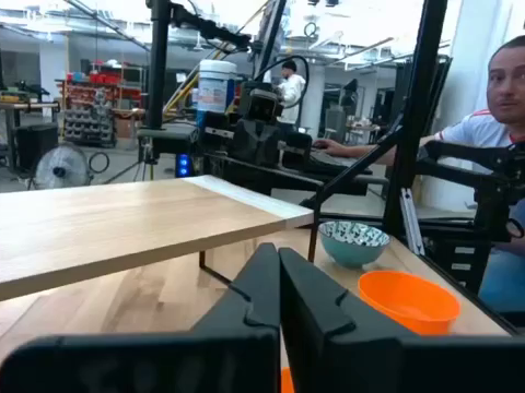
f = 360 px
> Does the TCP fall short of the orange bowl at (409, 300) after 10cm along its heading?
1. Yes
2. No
1. Yes
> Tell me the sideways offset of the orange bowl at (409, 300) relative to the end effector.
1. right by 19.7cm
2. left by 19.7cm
1. right by 19.7cm
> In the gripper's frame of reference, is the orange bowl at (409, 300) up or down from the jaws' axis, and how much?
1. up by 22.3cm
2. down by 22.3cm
2. down by 22.3cm
